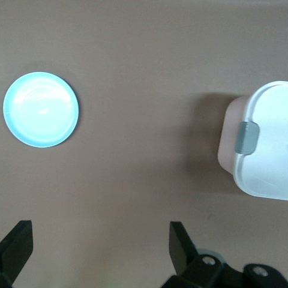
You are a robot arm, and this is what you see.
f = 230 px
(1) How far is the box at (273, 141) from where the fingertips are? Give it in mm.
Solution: From the end effector fingertips to the box at (273, 141) it is 445 mm.
